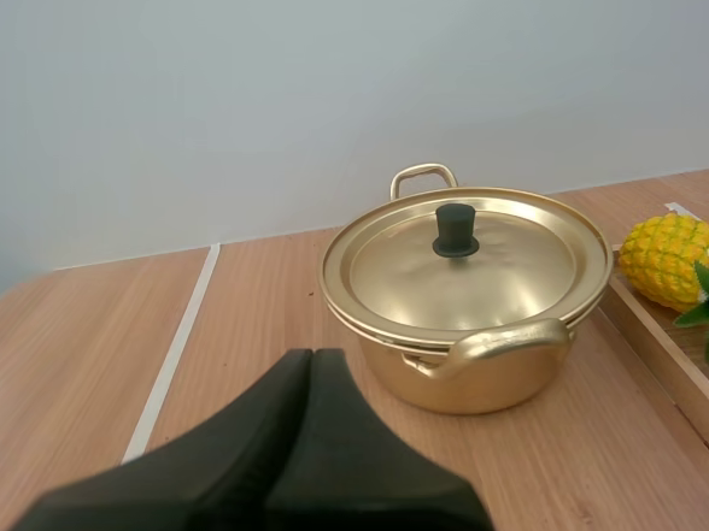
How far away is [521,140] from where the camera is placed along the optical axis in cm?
45.8

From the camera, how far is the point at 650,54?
1.376ft

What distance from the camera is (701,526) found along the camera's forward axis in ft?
0.658

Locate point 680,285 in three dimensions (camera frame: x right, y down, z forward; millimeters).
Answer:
(194, 12, 270)

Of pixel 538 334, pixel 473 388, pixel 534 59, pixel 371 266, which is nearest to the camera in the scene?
pixel 538 334

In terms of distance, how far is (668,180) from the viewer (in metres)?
0.474

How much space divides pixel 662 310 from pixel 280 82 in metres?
0.353

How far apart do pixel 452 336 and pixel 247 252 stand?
31.4 cm

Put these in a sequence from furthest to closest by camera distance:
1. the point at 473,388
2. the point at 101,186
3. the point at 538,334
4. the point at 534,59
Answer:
the point at 101,186, the point at 534,59, the point at 473,388, the point at 538,334

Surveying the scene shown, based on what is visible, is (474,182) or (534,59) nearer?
(534,59)

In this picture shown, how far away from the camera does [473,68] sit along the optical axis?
1.379 feet

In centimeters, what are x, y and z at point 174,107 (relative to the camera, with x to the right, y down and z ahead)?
(-16.3, -14.4, 42.8)

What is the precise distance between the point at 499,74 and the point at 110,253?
43.6 cm

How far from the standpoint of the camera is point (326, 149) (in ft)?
1.495

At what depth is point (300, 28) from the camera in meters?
0.396

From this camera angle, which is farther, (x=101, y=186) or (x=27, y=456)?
(x=101, y=186)

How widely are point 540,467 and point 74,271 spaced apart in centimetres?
49.1

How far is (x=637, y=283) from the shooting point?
0.298 metres

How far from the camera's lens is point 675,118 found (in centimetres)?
45.2

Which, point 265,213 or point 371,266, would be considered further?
point 265,213

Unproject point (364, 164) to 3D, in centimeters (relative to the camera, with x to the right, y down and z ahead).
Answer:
(1.0, -10.1, 46.5)

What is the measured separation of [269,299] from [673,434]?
0.984 feet

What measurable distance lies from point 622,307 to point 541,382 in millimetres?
86
